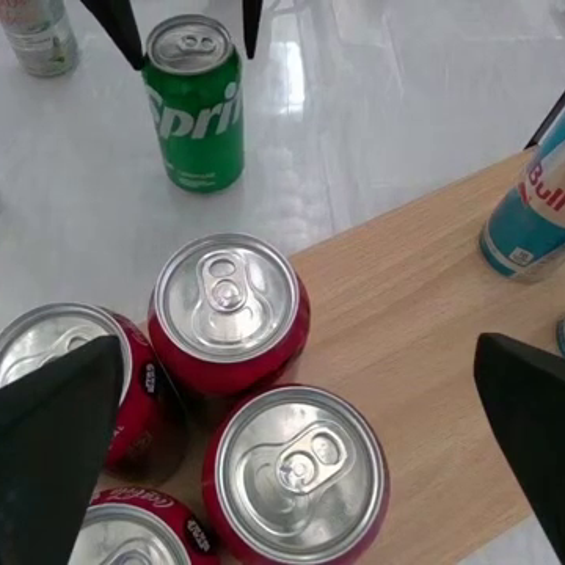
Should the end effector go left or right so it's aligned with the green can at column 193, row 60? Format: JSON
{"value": "left"}
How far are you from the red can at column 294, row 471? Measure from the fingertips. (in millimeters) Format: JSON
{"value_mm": 75}
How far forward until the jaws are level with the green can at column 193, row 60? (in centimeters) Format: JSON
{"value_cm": 24.0}
